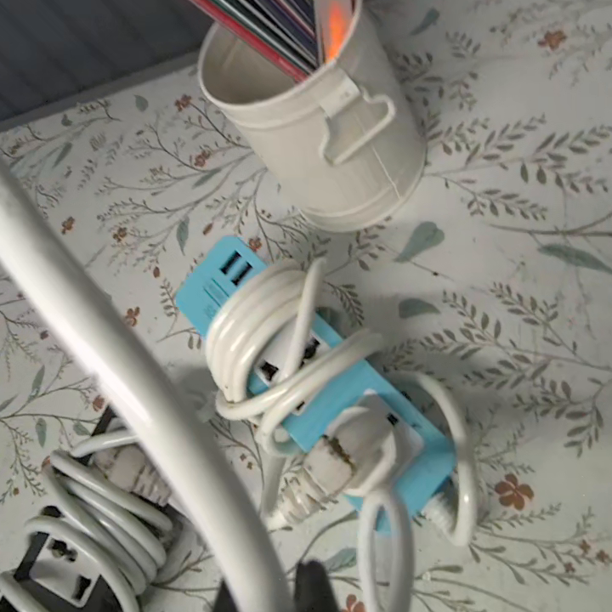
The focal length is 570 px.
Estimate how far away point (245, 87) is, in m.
0.333
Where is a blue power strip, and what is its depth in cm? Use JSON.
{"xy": [232, 263], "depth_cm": 30.3}
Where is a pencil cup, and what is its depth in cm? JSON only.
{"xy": [334, 136], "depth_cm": 28.4}
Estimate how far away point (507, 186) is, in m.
0.317
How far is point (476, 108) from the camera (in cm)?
35.0
